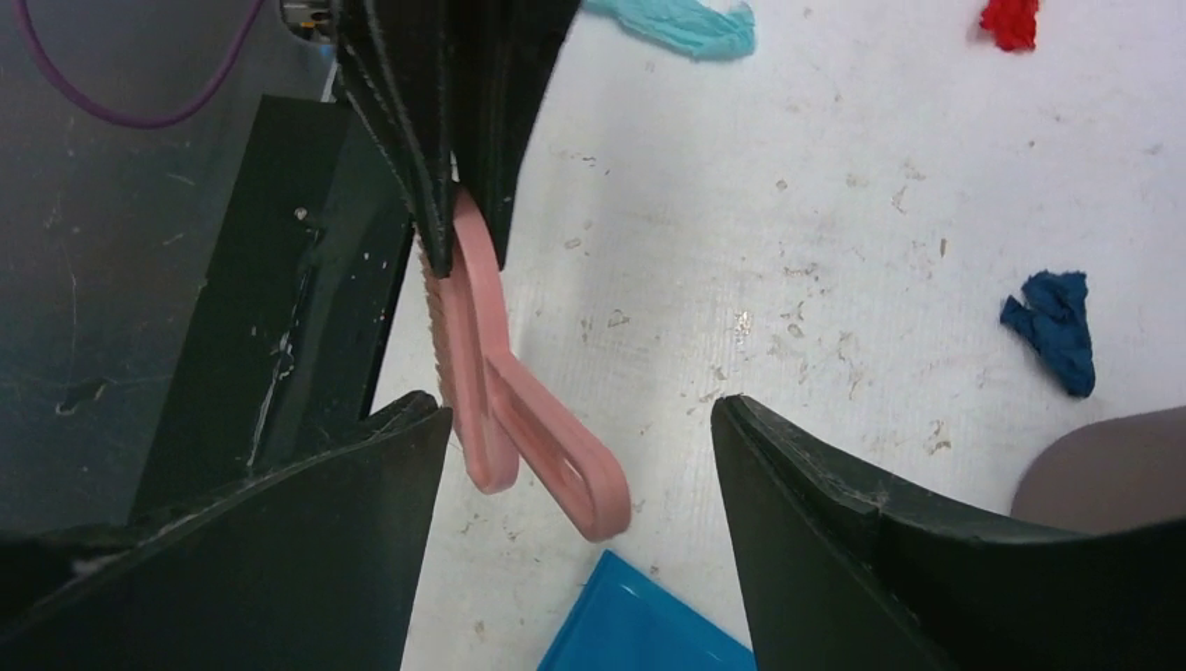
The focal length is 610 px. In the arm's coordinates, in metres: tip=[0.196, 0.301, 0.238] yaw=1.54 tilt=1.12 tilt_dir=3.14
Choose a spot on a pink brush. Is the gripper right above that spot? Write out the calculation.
Pink brush: pixel (512, 420)
Going straight down, the gripper lands at: (576, 408)
Error right in the picture ≈ -0.020 m
Error up in the picture ≈ 0.000 m
Picture right, in the arm's axes = (cos(yaw), sin(yaw)) = (cos(1.54), sin(1.54)) = (0.031, 1.000)
Picture up, in the arm's axes = (-sin(yaw), cos(yaw)) = (-1.000, 0.031)
Move = error right * picture right + error up * picture up = -0.020 * (0.031, 1.000) + 0.000 * (-1.000, 0.031) = (-0.001, -0.020) m
Goal = tip + move = (0.196, 0.301) + (-0.001, -0.020) = (0.195, 0.281) m
Length of the move = sqrt((-0.001)^2 + (-0.020)^2) = 0.02002 m
Lined up (within 0.02 m)? 0.02002 >= 0.02, so no
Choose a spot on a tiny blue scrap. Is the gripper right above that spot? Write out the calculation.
Tiny blue scrap: pixel (1048, 322)
Going straight down, the gripper lands at: (576, 408)
Error right in the picture ≈ 0.268 m
Error up in the picture ≈ 0.077 m
Picture right, in the arm's axes = (cos(yaw), sin(yaw)) = (cos(1.54), sin(1.54)) = (0.031, 1.000)
Picture up, in the arm's axes = (-sin(yaw), cos(yaw)) = (-1.000, 0.031)
Move = error right * picture right + error up * picture up = 0.268 * (0.031, 1.000) + 0.077 * (-1.000, 0.031) = (-0.069, 0.270) m
Goal = tip + move = (0.196, 0.301) + (-0.069, 0.270) = (0.127, 0.571) m
Length of the move = sqrt((-0.069)^2 + 0.270^2) = 0.279 m
Lined up (within 0.02 m)? 0.279 >= 0.02, so no
